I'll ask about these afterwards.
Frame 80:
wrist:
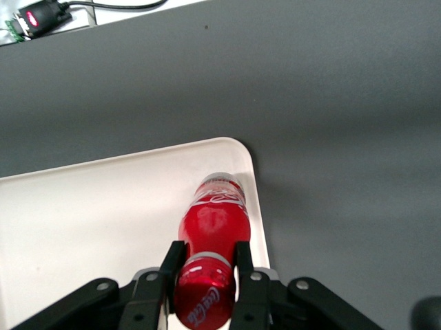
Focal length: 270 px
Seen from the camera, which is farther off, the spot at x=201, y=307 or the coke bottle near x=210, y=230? coke bottle near x=210, y=230
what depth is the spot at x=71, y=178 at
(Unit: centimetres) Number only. 34.3
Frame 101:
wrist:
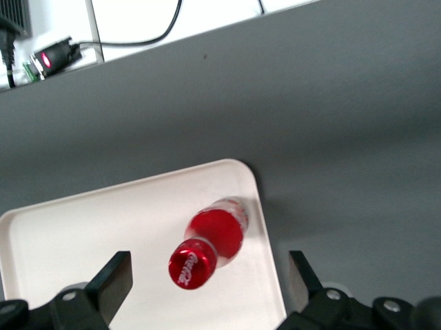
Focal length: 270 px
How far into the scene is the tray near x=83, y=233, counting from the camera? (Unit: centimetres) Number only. 36.3
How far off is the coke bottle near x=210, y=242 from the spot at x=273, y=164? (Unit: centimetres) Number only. 15.9
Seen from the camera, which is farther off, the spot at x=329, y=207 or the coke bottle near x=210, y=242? spot at x=329, y=207
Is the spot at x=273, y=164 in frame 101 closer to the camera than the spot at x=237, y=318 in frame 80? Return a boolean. false
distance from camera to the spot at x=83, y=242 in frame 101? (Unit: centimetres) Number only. 36.3
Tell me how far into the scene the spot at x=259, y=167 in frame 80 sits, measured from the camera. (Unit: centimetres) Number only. 32.3
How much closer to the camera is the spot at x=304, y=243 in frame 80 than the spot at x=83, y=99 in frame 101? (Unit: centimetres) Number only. 4.9
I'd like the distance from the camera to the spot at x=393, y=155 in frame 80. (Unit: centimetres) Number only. 31.0
